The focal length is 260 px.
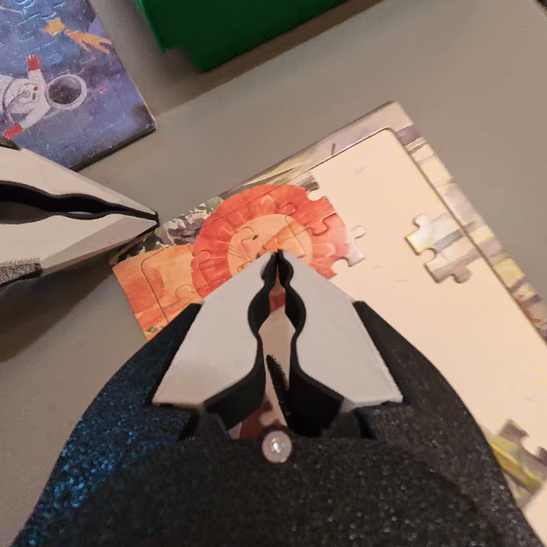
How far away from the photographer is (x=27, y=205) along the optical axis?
139 millimetres

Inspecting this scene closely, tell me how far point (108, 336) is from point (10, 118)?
165 millimetres

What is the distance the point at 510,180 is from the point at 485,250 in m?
0.050

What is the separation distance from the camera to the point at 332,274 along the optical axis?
16.1 cm

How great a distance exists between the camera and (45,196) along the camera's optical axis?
5.08 inches

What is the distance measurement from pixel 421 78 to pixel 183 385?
0.767 ft

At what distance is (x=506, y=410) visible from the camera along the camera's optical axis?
14.0 centimetres

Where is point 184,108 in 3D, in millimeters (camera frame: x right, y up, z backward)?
(-62, 114, -187)

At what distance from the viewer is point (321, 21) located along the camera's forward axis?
193 mm

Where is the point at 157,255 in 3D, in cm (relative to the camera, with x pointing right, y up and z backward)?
(-7.4, 1.1, -17.0)

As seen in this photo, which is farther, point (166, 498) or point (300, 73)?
point (300, 73)

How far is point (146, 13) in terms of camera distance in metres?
0.141

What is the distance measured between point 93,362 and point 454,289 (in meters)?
0.223

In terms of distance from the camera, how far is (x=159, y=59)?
0.195 metres

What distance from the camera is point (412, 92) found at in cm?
17.9

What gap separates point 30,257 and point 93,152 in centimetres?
9.6

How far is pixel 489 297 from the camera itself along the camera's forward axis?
0.152 meters

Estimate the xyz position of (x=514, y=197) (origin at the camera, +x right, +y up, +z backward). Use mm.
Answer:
(153, 47, -162)

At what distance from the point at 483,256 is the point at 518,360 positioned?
0.206 ft

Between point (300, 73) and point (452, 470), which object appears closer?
point (452, 470)
